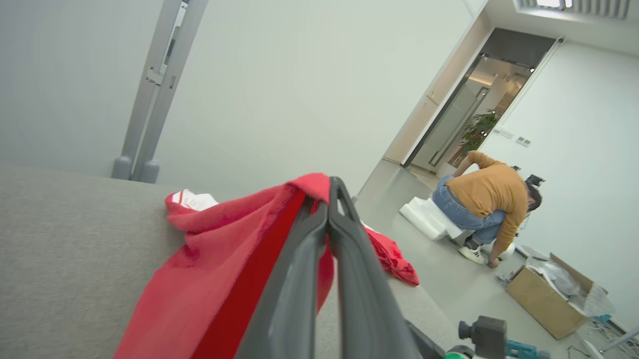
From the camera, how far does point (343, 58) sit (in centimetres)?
83.9

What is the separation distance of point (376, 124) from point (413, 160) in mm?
3447

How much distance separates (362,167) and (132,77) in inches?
38.26

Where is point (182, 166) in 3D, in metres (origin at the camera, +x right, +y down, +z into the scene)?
(-0.438, -0.041, 0.775)

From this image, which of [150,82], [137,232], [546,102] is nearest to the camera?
[137,232]

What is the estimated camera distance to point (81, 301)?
0.239 metres

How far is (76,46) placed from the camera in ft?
1.608

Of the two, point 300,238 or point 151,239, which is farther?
point 151,239

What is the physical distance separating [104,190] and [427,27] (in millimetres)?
1141

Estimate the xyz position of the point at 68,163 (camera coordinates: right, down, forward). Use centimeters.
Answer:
(-65.5, -4.0, 60.5)

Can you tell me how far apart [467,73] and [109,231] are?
450.7 cm

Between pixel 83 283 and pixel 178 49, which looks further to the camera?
pixel 178 49

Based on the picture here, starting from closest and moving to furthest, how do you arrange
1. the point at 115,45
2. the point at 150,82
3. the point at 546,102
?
the point at 115,45, the point at 150,82, the point at 546,102

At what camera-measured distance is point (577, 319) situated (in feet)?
5.320

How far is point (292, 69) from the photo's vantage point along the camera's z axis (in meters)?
0.773

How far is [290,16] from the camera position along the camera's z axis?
0.676 meters

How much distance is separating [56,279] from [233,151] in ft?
2.053

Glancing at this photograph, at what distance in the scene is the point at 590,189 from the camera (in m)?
2.406

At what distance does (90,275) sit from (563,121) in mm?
3896

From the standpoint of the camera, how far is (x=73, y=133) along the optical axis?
22.66 inches

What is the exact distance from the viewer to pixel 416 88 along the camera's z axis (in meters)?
1.105

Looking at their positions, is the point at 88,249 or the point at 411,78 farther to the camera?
the point at 411,78

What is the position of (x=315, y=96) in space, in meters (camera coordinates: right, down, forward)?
(-0.013, -0.300, 0.870)
